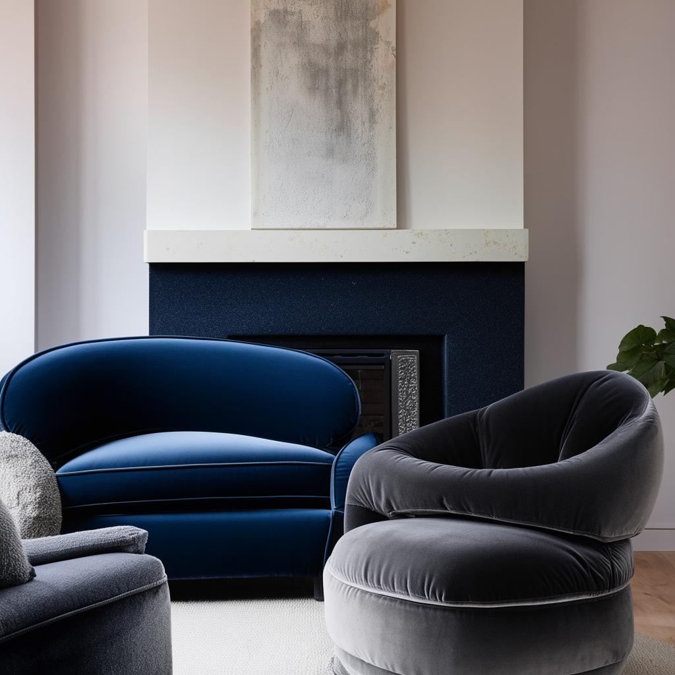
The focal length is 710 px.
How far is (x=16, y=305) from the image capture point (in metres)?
3.30

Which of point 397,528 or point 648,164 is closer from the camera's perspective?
point 397,528

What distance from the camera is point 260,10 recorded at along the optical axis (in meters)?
3.14

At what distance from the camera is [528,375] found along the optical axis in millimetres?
3332

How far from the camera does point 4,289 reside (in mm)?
3301

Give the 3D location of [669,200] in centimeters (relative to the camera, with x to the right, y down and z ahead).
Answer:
(152, -63, 325)

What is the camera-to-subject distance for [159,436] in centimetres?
246

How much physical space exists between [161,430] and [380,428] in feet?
3.52

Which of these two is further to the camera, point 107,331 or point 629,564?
point 107,331

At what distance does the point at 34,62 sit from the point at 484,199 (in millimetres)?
2175

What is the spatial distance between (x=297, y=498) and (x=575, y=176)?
2.03 m

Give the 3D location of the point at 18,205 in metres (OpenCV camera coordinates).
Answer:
(-1.49, -0.61, 3.30)

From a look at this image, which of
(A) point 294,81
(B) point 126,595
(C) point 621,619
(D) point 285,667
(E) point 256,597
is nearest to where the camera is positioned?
(B) point 126,595

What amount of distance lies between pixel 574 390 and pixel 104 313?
7.70 ft

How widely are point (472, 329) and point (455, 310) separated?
0.11 m

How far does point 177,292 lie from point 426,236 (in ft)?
3.72

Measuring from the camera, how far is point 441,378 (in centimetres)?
324

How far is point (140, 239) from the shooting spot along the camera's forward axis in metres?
3.41

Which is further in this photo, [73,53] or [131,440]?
[73,53]

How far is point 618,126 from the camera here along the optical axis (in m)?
3.26

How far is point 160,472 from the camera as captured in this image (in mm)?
2188

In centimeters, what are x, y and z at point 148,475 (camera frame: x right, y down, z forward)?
(-58, 42, 218)

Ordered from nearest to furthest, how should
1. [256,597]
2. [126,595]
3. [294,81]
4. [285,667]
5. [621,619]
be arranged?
[126,595] → [621,619] → [285,667] → [256,597] → [294,81]
